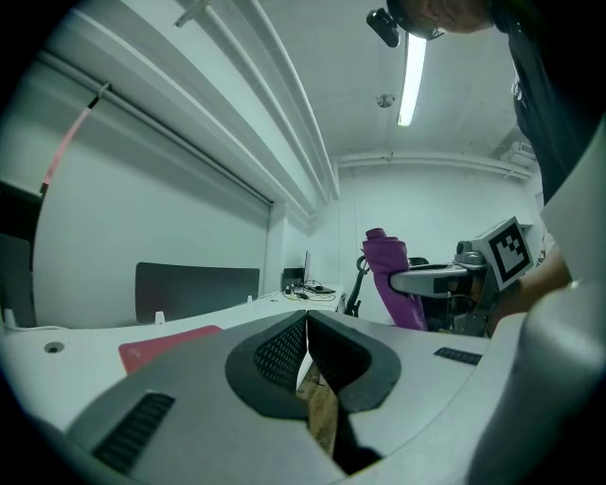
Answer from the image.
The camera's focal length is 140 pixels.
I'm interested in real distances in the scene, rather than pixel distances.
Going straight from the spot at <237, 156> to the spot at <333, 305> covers four feet.
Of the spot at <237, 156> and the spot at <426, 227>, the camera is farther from the spot at <426, 227>.
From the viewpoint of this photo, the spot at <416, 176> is seven feet away.
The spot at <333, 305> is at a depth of three feet.
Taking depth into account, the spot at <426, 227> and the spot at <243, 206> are nine feet apart.
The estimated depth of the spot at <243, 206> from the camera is four feet.
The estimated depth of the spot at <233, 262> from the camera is four feet.
